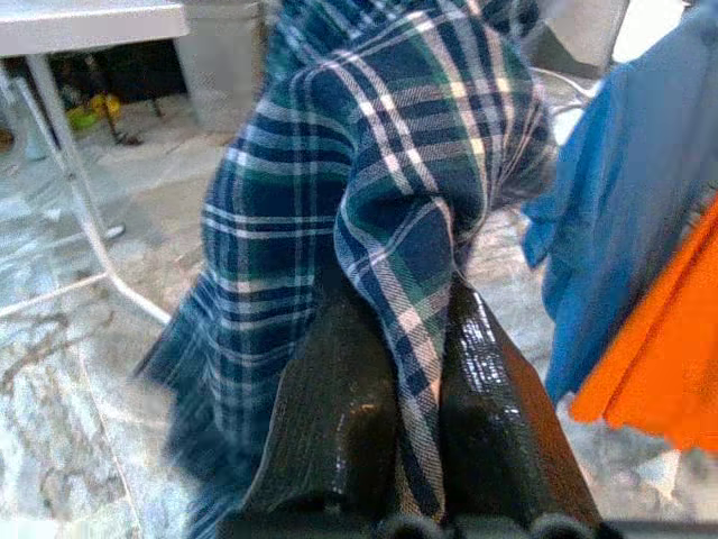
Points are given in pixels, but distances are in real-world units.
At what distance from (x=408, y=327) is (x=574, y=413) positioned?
26.11 inches

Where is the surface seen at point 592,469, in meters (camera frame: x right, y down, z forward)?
(0.452, 0.396, 0.874)

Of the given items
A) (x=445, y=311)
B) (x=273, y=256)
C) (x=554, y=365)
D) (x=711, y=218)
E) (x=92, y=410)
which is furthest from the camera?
(x=92, y=410)

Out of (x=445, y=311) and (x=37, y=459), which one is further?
(x=37, y=459)

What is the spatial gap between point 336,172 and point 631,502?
3.263 ft

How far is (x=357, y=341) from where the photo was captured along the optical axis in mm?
63

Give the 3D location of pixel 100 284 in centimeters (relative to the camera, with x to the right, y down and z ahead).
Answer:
(-71.9, 5.4, 125.6)

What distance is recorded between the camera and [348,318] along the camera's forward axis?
67 mm

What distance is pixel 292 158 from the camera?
3.80 inches

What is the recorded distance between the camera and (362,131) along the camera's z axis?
7.7cm

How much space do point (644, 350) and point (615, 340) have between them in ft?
0.113

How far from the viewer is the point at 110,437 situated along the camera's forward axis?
2.988 feet

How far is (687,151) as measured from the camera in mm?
521

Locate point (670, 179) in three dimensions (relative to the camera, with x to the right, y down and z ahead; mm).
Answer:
(371, -103, 539)

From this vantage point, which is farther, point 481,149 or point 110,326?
point 110,326

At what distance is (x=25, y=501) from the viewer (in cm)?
82.2

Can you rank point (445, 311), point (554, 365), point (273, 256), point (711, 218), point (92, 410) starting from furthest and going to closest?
point (92, 410) > point (554, 365) > point (711, 218) > point (273, 256) > point (445, 311)

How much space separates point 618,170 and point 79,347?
1.165 meters

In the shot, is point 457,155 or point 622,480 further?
point 622,480

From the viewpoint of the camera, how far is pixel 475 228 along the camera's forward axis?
80 millimetres

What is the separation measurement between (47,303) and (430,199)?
55.43 inches

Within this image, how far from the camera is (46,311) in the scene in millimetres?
1176

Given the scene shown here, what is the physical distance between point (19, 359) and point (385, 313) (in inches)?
50.90
